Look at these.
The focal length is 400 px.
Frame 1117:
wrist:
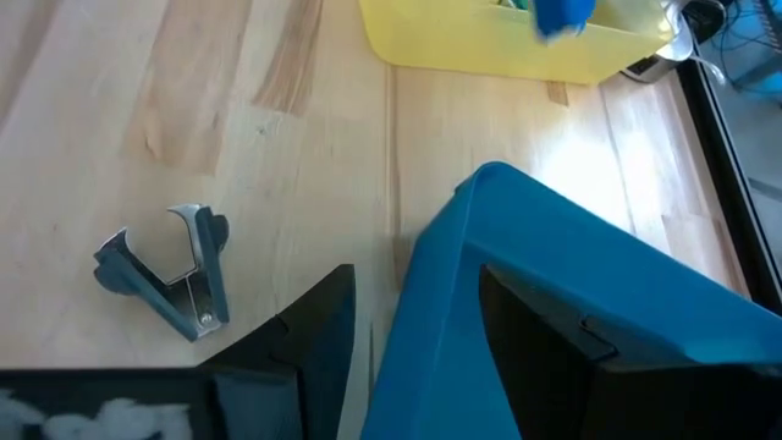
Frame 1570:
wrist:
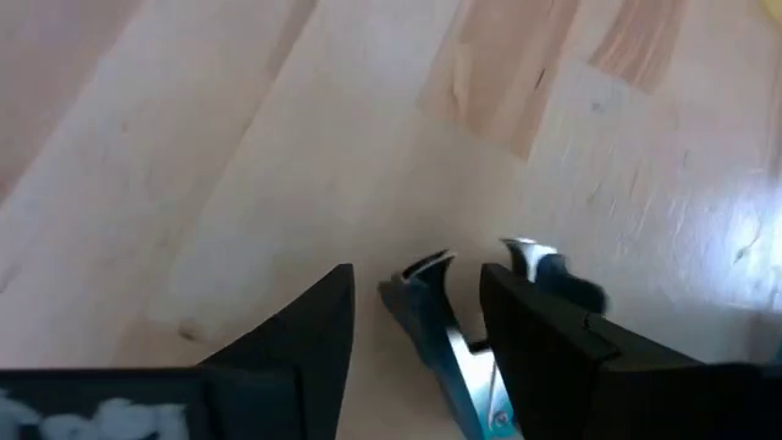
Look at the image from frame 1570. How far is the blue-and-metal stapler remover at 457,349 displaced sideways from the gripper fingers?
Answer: right 0.3 inches
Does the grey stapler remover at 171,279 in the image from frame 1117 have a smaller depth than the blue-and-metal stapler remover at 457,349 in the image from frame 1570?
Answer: no
